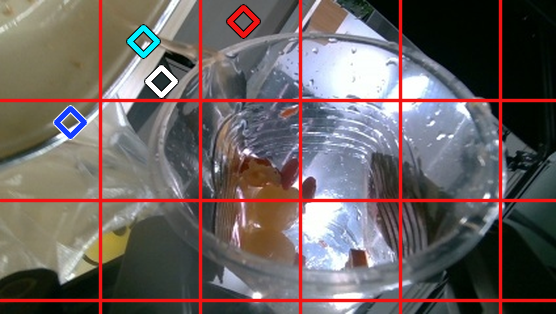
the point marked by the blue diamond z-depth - 0.09 m
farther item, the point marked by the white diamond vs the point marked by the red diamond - the point marked by the red diamond
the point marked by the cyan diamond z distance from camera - 0.11 m
